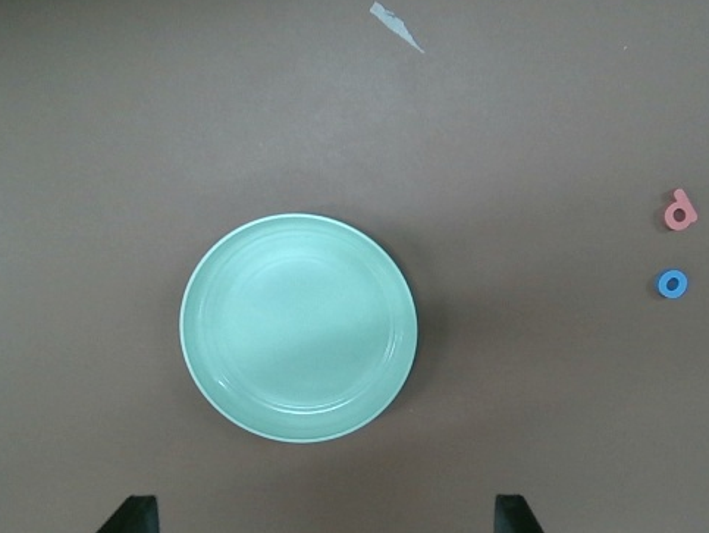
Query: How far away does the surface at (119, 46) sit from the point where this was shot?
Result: 466 mm
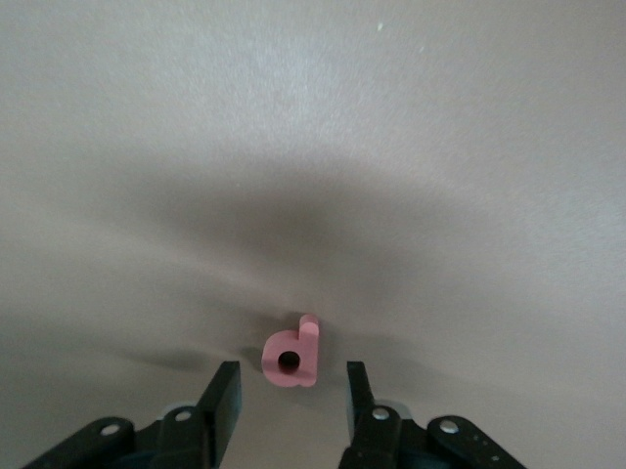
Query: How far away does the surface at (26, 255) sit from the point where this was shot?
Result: 158 mm
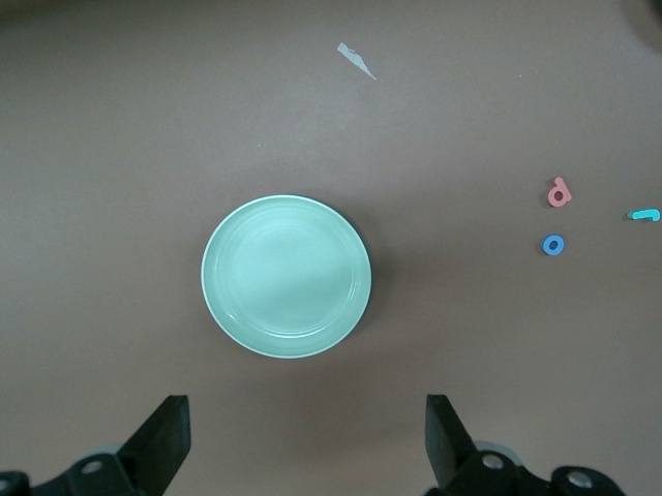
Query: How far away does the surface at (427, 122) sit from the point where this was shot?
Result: 455 mm
